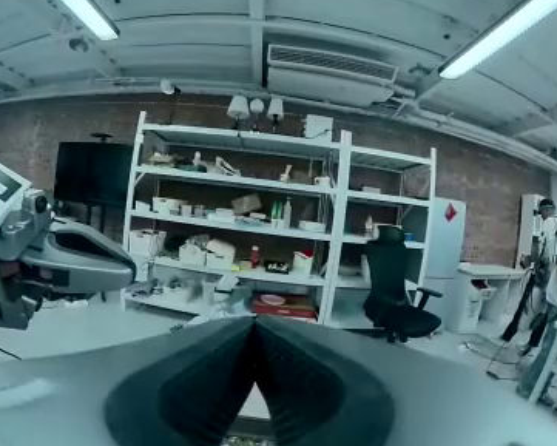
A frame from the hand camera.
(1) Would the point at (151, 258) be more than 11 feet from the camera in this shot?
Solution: no
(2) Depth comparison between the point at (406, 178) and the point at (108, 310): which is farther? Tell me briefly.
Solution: It's the point at (406, 178).
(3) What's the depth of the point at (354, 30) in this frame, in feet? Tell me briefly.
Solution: The depth is 5.3 feet.
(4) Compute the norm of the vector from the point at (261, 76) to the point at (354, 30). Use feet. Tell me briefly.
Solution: Around 3.6 feet, point to point.
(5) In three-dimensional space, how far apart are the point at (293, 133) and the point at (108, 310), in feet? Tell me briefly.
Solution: The distance is about 9.0 feet.
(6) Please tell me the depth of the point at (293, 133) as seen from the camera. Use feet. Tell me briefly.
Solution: 8.4 feet.
